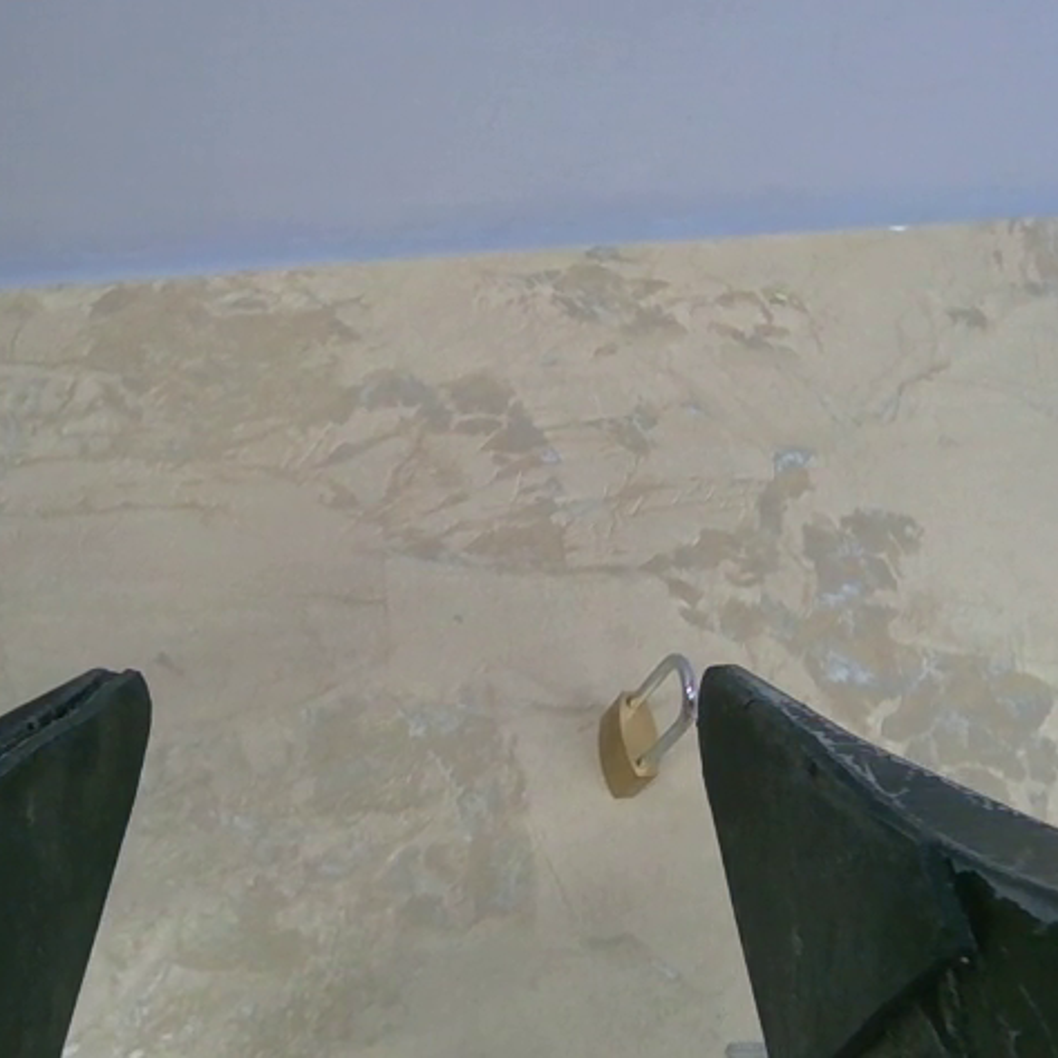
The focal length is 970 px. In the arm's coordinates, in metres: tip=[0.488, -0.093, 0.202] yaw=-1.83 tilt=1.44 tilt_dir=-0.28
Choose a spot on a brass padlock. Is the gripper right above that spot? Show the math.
Brass padlock: at (634, 745)
Spot straight below the gripper: (352, 947)
Gap right in the image ≈ 0.088 m
Gap up in the image ≈ 0.061 m
Image right, in the arm's axes = (cos(yaw), sin(yaw)) = (cos(-1.83), sin(-1.83)) = (-0.256, -0.967)
Image up, in the arm's axes = (-sin(yaw), cos(yaw)) = (0.967, -0.256)
Move = gap right × image right + gap up × image up = 0.088 × (-0.256, -0.967) + 0.061 × (0.967, -0.256) = (0.036, -0.101) m
New position = tip + move = (0.488, -0.093) + (0.036, -0.101) = (0.524, -0.194) m
Distance to move = √(0.036² + (-0.101)²) = 0.107 m
Lined up (within 0.02 m)? 0.107 ≥ 0.02, so no
